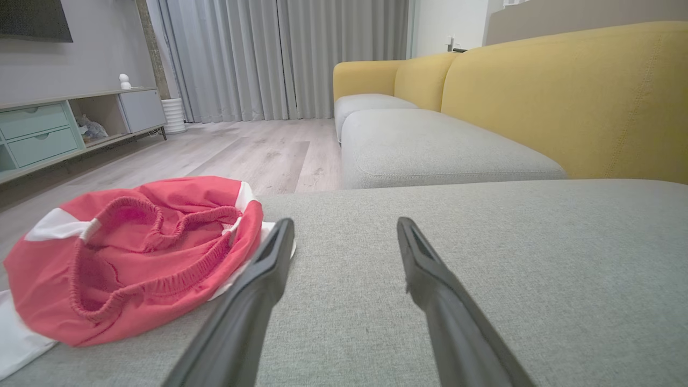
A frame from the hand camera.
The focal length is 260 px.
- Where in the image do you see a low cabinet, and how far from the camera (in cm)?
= x=64, y=129, 154 centimetres
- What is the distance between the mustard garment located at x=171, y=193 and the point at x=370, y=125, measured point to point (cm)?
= not in this picture
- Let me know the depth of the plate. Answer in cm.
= not in this picture
